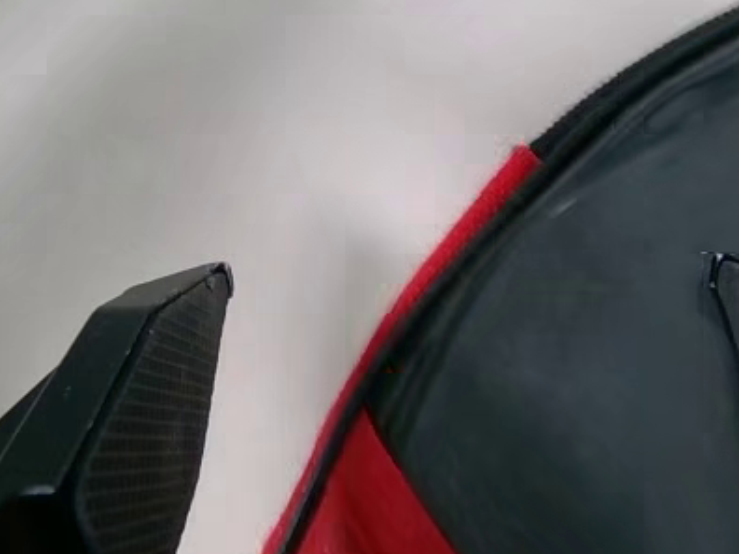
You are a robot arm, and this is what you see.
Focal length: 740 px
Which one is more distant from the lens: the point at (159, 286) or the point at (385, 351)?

the point at (385, 351)

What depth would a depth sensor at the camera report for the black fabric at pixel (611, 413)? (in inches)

4.1 inches

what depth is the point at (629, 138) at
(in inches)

4.6 inches

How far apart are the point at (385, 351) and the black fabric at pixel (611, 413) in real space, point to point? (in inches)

1.3 inches

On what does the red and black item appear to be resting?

The red and black item is resting on a pale, plain surface.

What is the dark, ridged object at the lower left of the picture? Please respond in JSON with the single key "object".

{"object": "gripper finger"}

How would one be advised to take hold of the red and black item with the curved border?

It should be grasped gently by its raised curved edge, without pulling hard on the red material.

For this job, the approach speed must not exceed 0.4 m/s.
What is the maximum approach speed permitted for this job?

0.4 m/s

